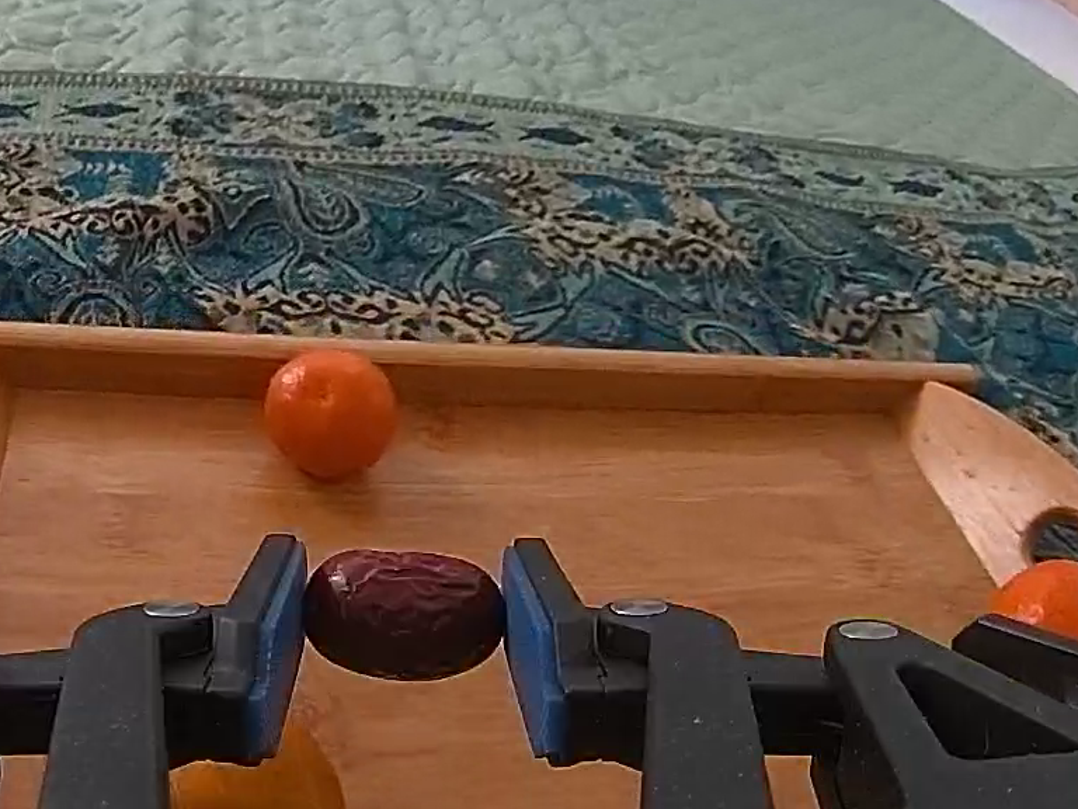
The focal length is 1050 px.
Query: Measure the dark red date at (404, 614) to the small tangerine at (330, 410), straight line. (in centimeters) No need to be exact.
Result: 15 cm
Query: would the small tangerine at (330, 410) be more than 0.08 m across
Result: No
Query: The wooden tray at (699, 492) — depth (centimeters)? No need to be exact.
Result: 31 cm
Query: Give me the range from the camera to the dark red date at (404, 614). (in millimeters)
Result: 129 mm
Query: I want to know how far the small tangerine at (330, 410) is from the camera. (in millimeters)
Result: 273 mm
